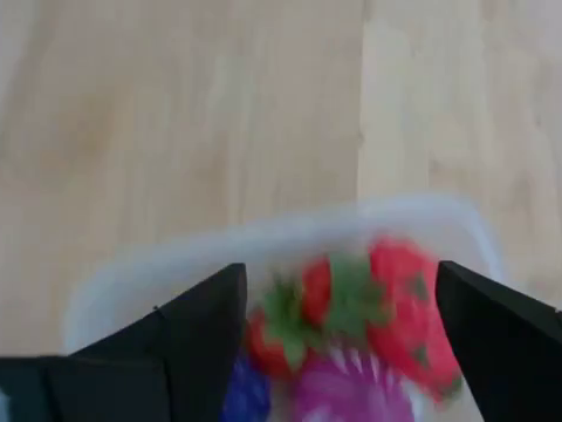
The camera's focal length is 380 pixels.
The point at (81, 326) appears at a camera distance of 6.8 inches.
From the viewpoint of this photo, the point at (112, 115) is 8.0 inches away.
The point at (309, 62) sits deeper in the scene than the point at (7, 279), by 2.3 inches.
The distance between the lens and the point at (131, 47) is 8.6 inches.
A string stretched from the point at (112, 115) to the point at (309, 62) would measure 4.6 inches.
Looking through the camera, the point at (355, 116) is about 8.9 inches away.
